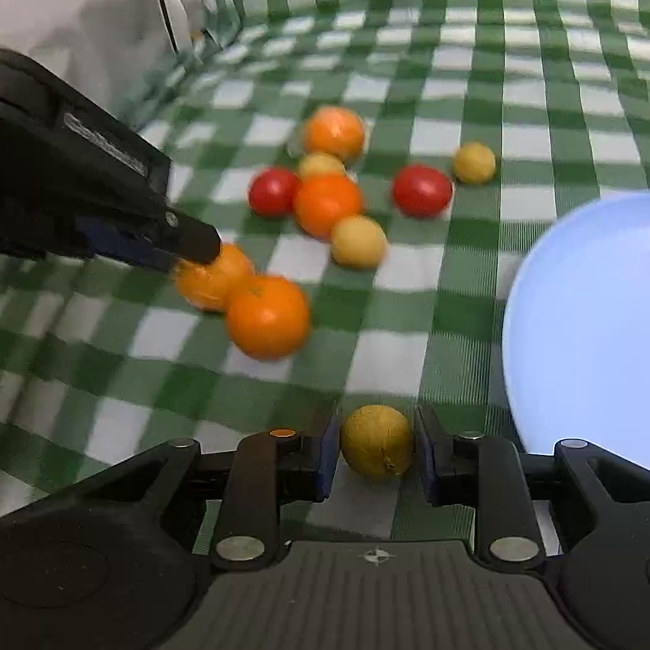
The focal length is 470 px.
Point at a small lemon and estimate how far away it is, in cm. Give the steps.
Pixel: (378, 442)
Edges: (376, 404), (376, 481)
Size in pixels = 481 − 404 = 77 px
True size ≈ 2.3 cm
Distance from the camera = focal length × true size ÷ size in pixels = 470 × 2.3 ÷ 77 = 14.0 cm
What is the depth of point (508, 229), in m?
0.25
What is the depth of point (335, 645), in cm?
4.0
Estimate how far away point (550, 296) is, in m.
0.20
